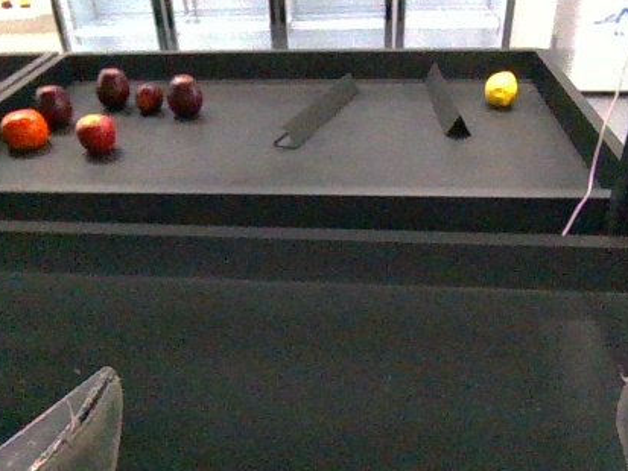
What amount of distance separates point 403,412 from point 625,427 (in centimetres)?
53.9

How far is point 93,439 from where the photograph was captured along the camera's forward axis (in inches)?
3.36

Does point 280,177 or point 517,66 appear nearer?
point 280,177

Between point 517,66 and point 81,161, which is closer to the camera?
point 81,161

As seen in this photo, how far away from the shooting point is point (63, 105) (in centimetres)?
127.4

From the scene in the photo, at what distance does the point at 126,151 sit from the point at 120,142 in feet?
0.191

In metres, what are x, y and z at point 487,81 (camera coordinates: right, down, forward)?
(0.425, -0.378, 1.493)

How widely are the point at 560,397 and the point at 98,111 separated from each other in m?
1.139

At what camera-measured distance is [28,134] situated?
1.174 metres

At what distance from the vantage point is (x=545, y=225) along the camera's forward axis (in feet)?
2.795

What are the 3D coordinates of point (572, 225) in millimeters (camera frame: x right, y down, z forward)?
(363, -14, 845)

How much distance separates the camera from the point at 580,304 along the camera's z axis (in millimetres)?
744

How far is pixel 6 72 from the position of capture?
5.071 feet

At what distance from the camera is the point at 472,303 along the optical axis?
29.77 inches

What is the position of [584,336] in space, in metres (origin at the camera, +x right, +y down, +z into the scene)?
(0.315, 0.118, 0.695)

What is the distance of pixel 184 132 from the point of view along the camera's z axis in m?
1.257

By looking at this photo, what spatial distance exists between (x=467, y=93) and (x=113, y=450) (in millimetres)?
1427

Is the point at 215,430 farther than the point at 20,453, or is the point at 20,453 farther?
the point at 215,430

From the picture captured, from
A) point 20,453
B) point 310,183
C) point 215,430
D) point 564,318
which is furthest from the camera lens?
point 310,183

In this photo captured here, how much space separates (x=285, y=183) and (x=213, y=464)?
1.879 ft

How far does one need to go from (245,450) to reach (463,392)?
23.3 cm

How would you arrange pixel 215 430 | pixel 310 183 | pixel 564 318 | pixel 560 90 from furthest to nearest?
pixel 560 90
pixel 310 183
pixel 564 318
pixel 215 430

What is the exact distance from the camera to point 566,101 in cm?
121.8
